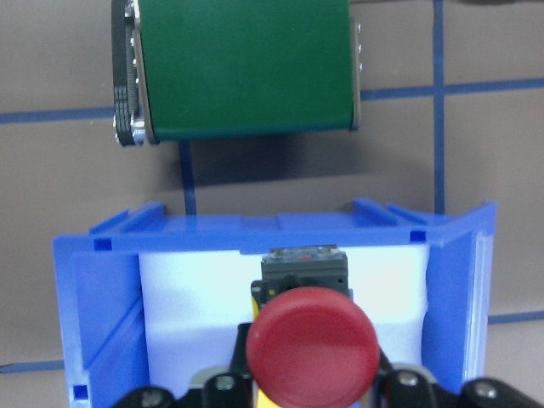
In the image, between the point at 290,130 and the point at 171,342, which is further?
the point at 171,342

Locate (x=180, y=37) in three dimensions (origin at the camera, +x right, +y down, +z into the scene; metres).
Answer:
(-0.066, -0.118, 0.280)

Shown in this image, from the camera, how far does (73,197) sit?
0.36m

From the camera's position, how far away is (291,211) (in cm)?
37.4

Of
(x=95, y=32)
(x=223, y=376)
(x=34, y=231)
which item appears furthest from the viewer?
(x=34, y=231)

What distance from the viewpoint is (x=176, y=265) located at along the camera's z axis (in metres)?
0.35

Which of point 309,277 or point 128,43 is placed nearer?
point 309,277

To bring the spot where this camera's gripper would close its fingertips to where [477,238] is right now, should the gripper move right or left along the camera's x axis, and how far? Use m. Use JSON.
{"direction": "right", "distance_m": 0.148}

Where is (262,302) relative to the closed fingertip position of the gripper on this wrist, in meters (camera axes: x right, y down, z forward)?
(-0.017, -0.014, 0.015)

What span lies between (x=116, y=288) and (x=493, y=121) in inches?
14.36

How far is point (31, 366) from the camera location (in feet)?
1.26

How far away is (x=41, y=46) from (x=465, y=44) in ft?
1.24

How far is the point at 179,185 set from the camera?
36.5 cm

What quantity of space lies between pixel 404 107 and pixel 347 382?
0.976 feet

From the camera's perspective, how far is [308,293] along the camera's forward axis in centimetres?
13.2

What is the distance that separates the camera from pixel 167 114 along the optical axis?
11.31 inches

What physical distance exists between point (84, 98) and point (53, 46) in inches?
1.97

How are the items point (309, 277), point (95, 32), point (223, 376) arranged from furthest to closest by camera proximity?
1. point (95, 32)
2. point (309, 277)
3. point (223, 376)

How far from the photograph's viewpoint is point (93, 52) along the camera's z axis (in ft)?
1.13

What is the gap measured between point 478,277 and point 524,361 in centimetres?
17.5

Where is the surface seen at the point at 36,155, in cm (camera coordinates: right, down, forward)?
(-21.5, -4.3, 35.6)

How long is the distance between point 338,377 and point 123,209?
0.29 metres

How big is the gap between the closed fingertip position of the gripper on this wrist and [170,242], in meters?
0.11

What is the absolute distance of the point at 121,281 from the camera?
31.3cm

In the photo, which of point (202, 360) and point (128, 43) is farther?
point (202, 360)

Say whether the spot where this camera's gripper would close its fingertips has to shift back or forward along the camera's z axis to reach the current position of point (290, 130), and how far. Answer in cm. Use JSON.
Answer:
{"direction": "forward", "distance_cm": 13.6}

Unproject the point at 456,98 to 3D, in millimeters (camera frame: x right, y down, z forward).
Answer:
(170, -99, 368)
